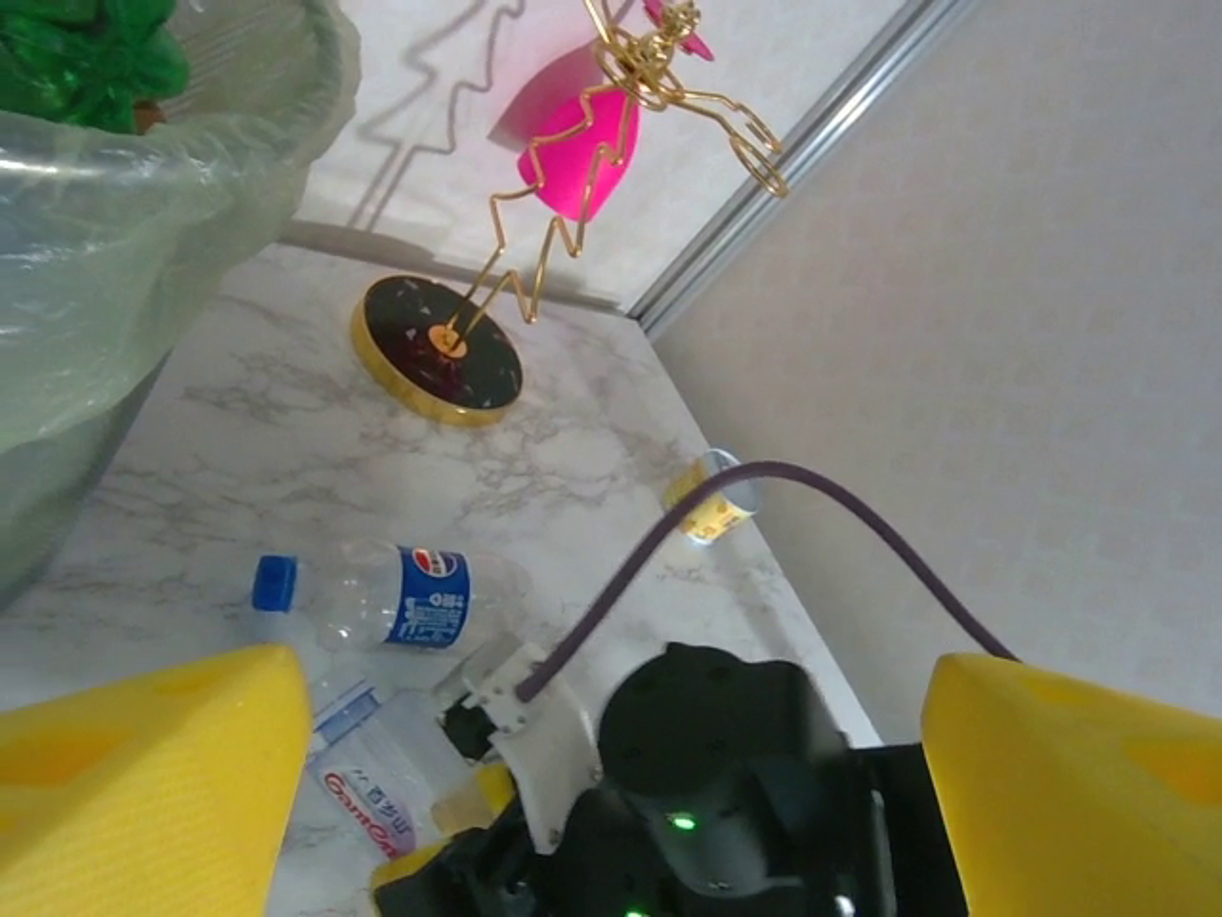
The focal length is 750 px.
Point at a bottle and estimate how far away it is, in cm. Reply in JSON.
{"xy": [367, 593], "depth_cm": 41.7}
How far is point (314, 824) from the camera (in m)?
0.37
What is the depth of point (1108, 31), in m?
0.65
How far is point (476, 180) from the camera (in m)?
0.68
